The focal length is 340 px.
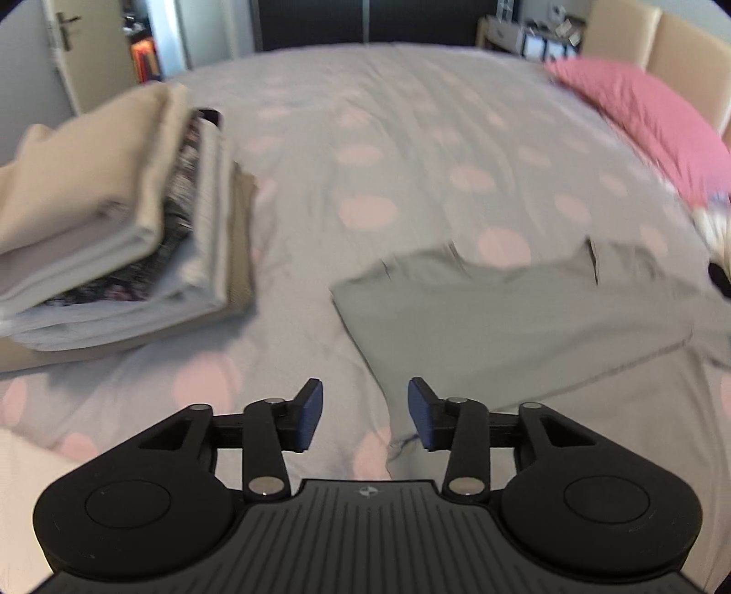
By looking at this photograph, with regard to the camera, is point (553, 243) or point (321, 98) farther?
point (321, 98)

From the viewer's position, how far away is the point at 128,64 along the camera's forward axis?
129.9cm

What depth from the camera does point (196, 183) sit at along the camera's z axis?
0.264m

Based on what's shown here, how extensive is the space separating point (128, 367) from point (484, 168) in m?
0.549

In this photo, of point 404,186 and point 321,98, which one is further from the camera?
point 321,98

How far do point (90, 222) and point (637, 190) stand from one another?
822 mm

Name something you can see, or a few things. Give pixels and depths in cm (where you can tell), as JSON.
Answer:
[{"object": "grey garment", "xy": [525, 315], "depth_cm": 32.6}, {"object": "pink pillow", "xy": [648, 124]}, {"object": "bed", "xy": [366, 137], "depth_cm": 52.5}]

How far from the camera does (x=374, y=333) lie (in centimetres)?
31.1

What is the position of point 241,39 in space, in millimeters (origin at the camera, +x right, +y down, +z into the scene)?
(-741, -1578, 1436)

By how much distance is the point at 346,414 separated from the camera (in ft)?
0.878

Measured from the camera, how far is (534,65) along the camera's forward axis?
1.013 meters

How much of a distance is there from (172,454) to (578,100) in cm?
123.4

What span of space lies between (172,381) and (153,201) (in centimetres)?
16.8

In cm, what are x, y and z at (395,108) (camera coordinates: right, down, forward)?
(5.6, -40.1, 60.5)

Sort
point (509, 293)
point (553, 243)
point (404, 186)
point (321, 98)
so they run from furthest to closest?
point (321, 98) → point (404, 186) → point (553, 243) → point (509, 293)

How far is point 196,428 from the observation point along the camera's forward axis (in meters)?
0.080

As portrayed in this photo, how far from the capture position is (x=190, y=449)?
70 millimetres

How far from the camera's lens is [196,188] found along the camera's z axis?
0.262m
